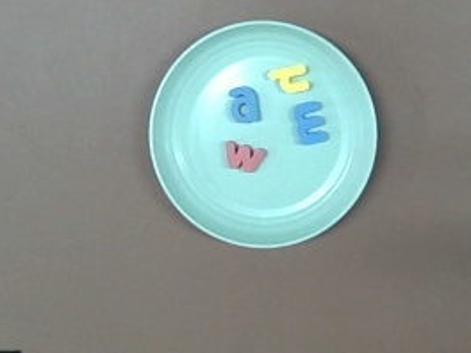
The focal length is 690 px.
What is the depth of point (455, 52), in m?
0.62
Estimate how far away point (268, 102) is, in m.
0.62
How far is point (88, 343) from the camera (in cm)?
65.4
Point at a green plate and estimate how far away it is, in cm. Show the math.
Pixel: (261, 123)
Edge pixels: (150, 134), (377, 134)
Size in pixels = 377 - 150 = 227 px
Real size: about 19.9 cm
Distance = focal length * real size / size in pixels = 690 * 19.9 / 227 = 60.5 cm
